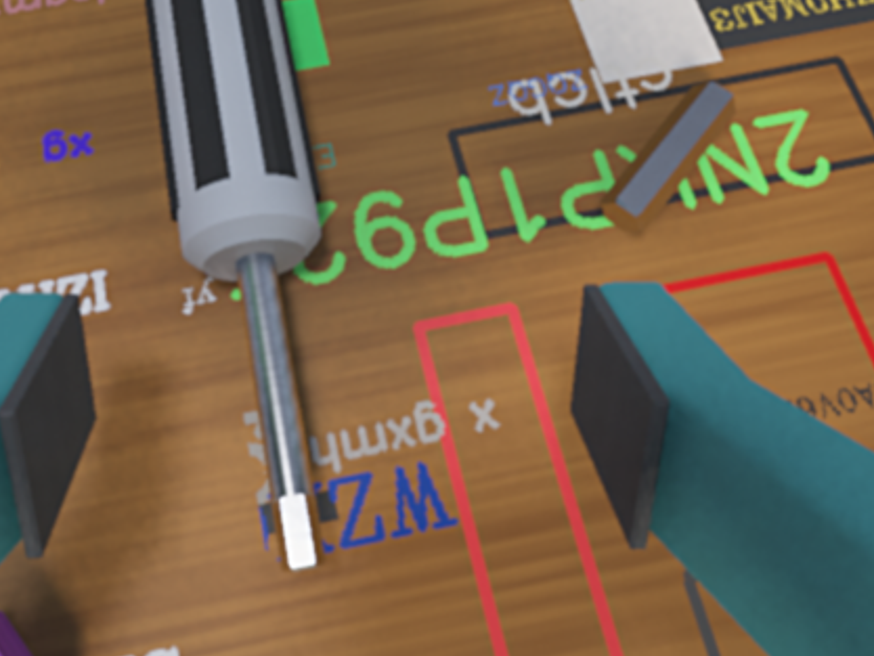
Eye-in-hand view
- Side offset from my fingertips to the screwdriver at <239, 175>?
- left by 1.4 centimetres
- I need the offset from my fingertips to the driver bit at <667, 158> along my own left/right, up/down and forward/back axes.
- right by 6.1 centimetres, up by 1.1 centimetres and forward by 4.8 centimetres
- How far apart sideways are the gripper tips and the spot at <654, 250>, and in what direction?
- right by 5.9 centimetres
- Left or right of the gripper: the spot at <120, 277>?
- left
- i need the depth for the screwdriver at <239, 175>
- 14.1 centimetres
